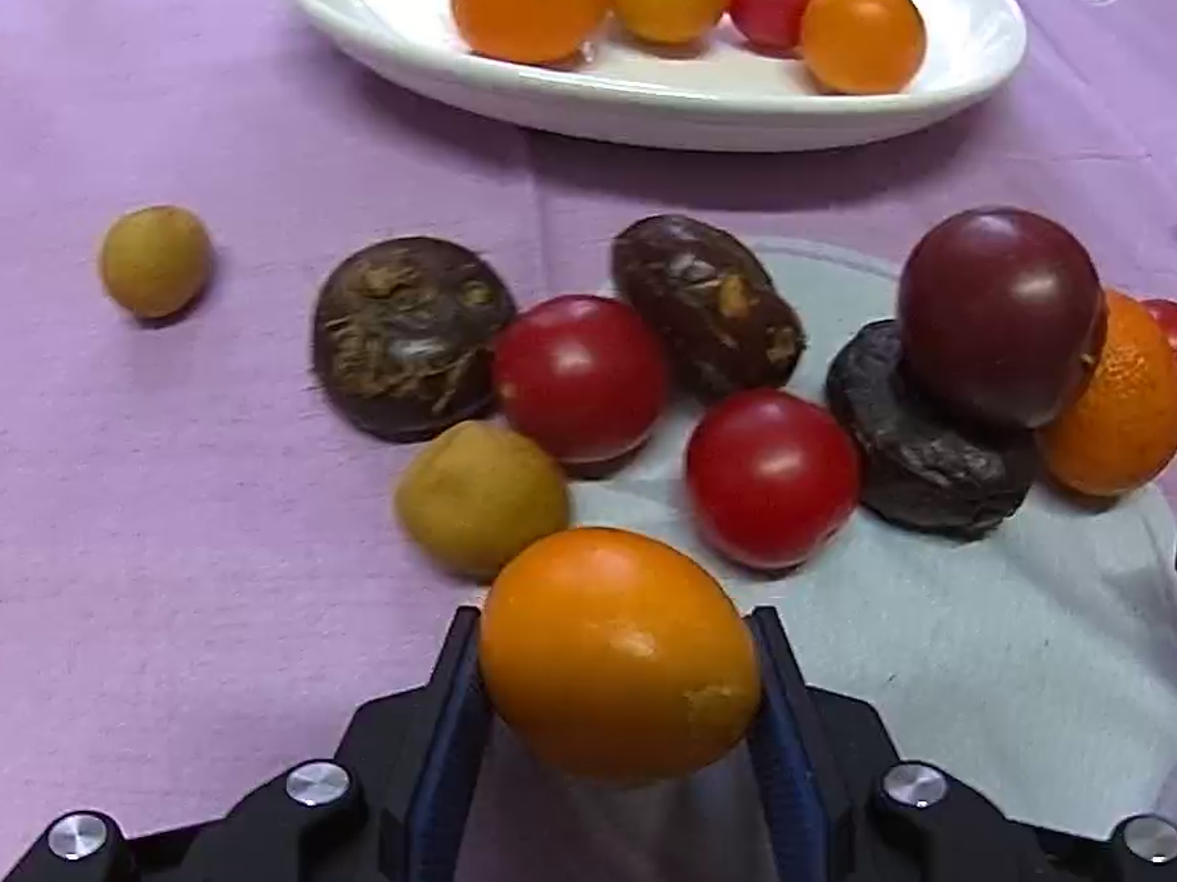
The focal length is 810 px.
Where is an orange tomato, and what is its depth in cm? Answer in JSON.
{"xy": [613, 650], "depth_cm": 9.5}
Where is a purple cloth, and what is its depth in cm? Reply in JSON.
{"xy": [33, 555], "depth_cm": 13.1}
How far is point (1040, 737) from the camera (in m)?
0.128
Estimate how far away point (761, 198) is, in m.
0.203
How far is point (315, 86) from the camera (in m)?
0.218
